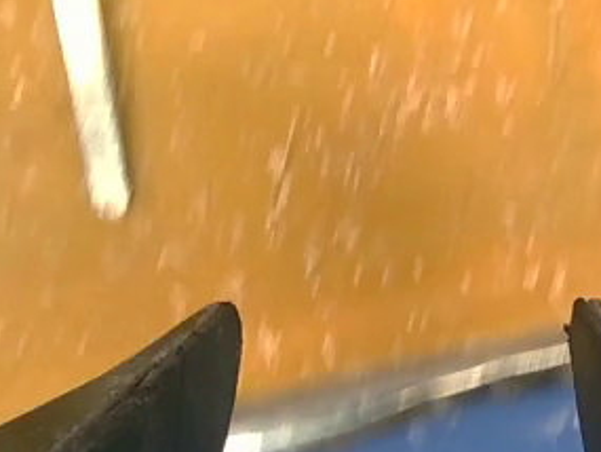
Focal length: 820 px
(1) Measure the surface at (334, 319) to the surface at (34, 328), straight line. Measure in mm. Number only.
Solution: 75
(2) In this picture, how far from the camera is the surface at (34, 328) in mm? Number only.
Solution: 223
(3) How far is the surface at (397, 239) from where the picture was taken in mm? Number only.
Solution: 215
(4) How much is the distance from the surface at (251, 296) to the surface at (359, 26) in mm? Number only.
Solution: 75
